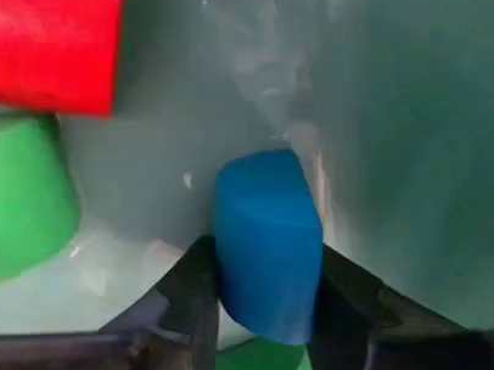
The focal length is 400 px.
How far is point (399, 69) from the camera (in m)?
0.103
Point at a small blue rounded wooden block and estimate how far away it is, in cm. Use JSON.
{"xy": [268, 228], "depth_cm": 7.7}
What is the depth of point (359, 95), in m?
0.107
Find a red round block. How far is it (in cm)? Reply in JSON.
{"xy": [18, 21], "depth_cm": 6.7}
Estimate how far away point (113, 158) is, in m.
0.101
